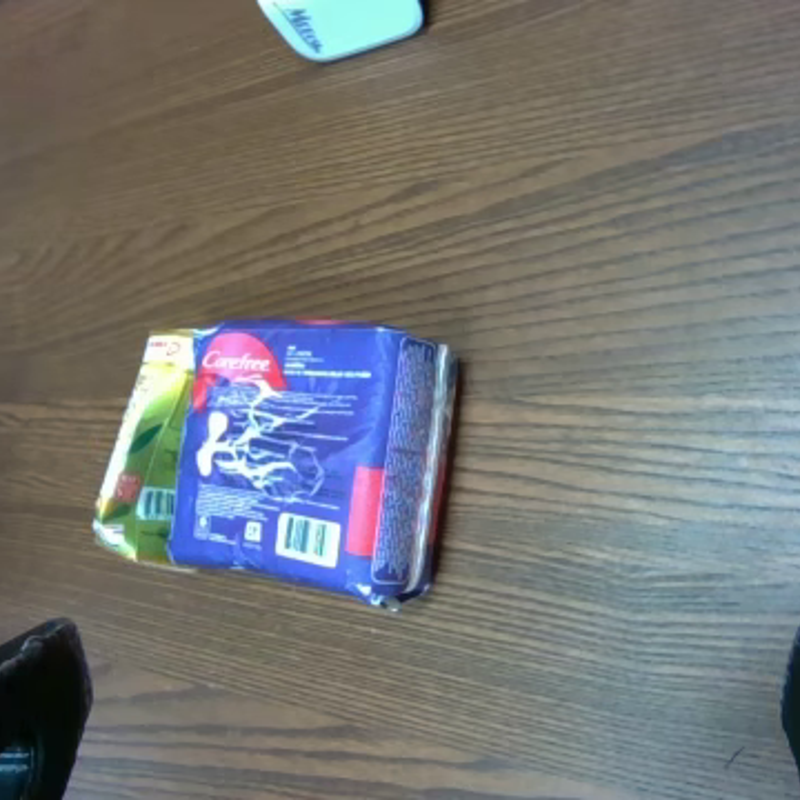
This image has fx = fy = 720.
Question: If the robot was trying to centre the pale green packet seen at (130, 523), did its aim overshoot to the left?
(A) yes
(B) no
Answer: (B)

Question: If columns are counted from the image's right edge, is the pale green packet seen at (130, 523)'s column number minus the purple packet seen at (321, 396)'s positive or negative?
(A) positive
(B) negative
Answer: (A)

Question: If the photo is rotated 90 degrees clockwise, which ends up farther right: the pale green packet seen at (130, 523) or the purple packet seen at (321, 396)?
(A) the pale green packet
(B) the purple packet
Answer: (B)

